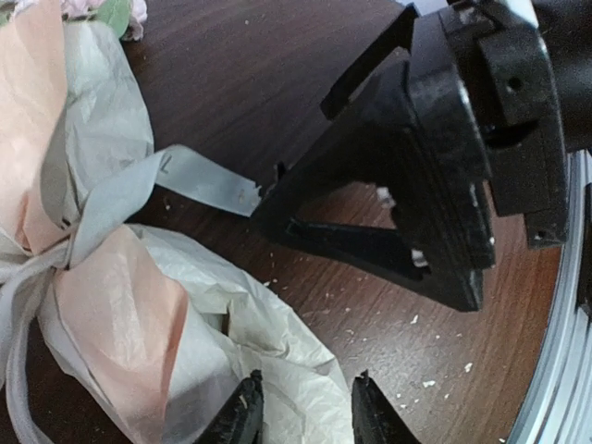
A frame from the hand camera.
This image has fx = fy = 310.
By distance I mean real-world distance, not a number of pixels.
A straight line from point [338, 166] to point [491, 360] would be 19 centimetres long.
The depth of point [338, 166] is 7 centimetres.
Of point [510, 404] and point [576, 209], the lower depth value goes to point [510, 404].
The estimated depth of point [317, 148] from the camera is 7 centimetres.
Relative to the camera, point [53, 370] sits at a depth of 12 centimetres.
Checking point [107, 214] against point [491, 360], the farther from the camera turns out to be point [491, 360].
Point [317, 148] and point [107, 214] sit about 8 centimetres from each other.
